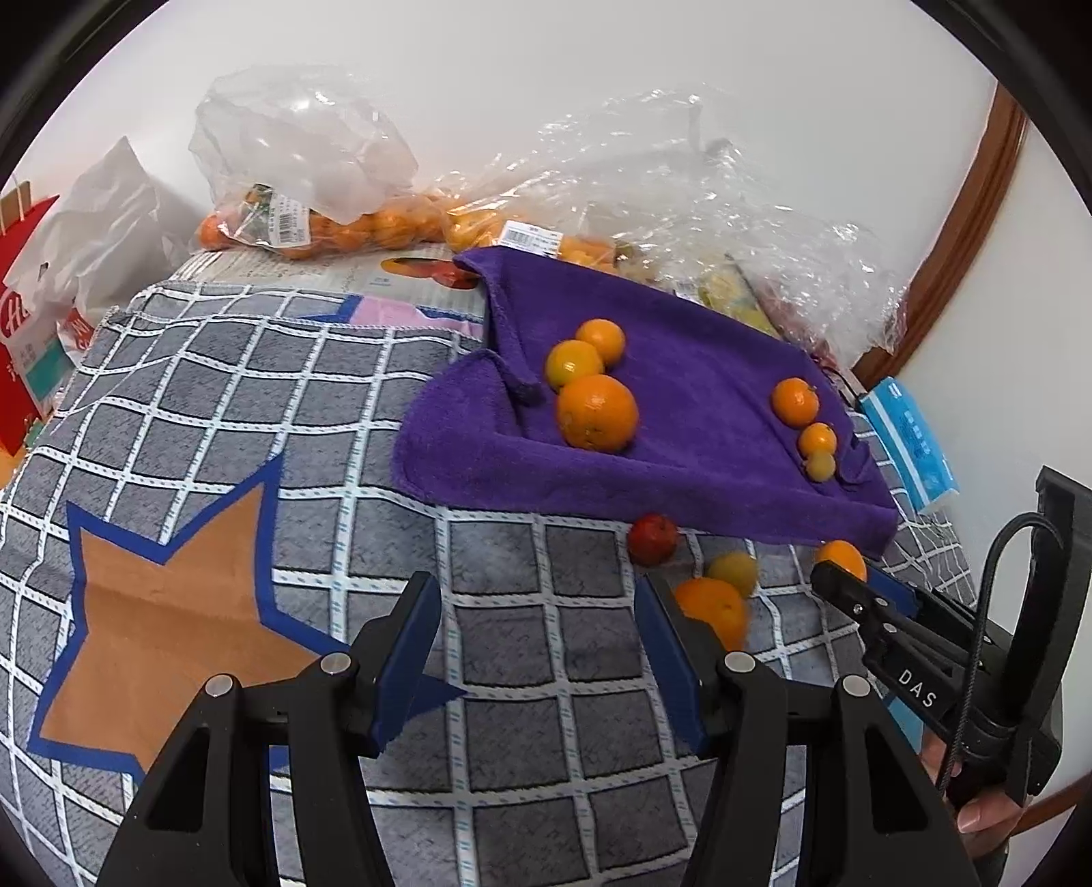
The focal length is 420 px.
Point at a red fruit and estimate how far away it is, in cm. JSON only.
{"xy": [654, 537], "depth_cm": 18.2}
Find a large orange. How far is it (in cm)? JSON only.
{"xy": [597, 408], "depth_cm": 19.4}
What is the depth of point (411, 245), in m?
0.333
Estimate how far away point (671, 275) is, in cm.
34.5
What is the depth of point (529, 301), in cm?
29.0
